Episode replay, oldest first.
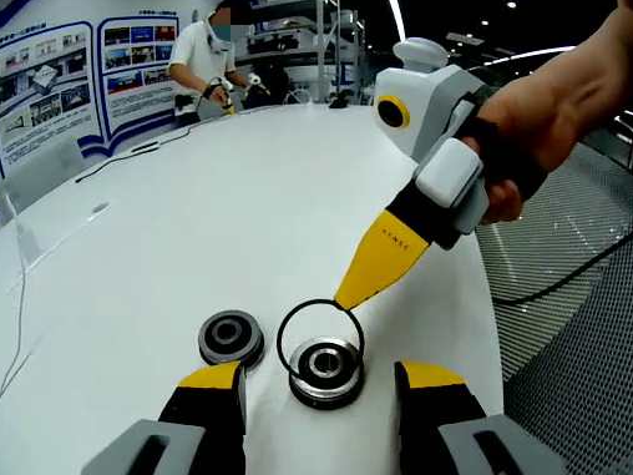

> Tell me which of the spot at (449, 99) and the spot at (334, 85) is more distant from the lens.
Looks like the spot at (334, 85).
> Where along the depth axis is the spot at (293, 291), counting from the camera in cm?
That's 21.0 cm.
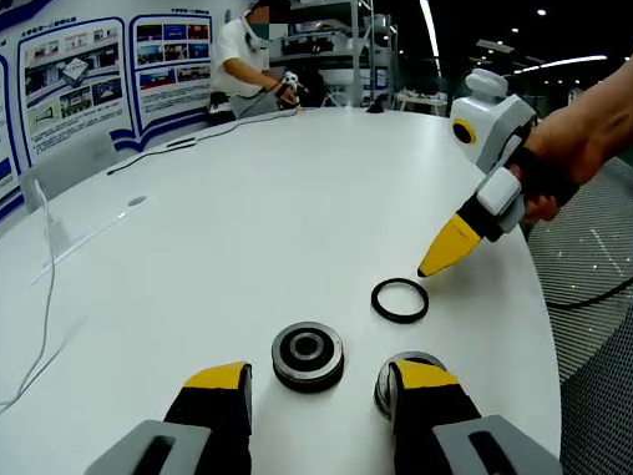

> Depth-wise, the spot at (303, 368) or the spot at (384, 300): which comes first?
I'd say the spot at (303, 368).
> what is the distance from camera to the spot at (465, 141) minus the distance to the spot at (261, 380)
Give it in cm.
Around 6.6 cm deeper.
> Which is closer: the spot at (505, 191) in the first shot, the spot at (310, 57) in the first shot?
The spot at (505, 191) in the first shot is in front.
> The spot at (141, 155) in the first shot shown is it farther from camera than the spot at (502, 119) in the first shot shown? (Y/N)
Y
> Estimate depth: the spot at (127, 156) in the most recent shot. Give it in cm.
Somewhere near 176.3 cm.
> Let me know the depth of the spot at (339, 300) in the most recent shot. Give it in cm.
I'd say 20.2 cm.
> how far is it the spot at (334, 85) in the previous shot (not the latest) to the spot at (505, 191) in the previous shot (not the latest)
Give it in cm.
319.4 cm
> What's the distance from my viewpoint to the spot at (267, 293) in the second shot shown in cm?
Around 21.0 cm.
